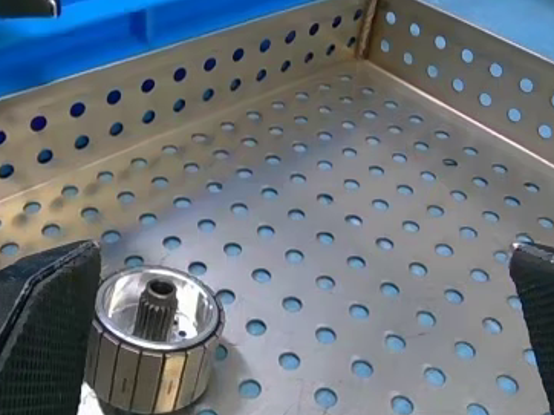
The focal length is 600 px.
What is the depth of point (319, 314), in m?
0.188
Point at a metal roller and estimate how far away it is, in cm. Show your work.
Pixel: (159, 319)
Opposite edges: (141, 412), (168, 269)
Span in pixels = √((168 − 141)² + (412 − 269)²) = 146 px
Actual span ≈ 3.6 cm
Distance from the camera = focal length × actual span ÷ span in pixels = 600 × 3.6 ÷ 146 = 14.8 cm
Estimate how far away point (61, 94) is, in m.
0.211
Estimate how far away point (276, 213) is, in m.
0.221
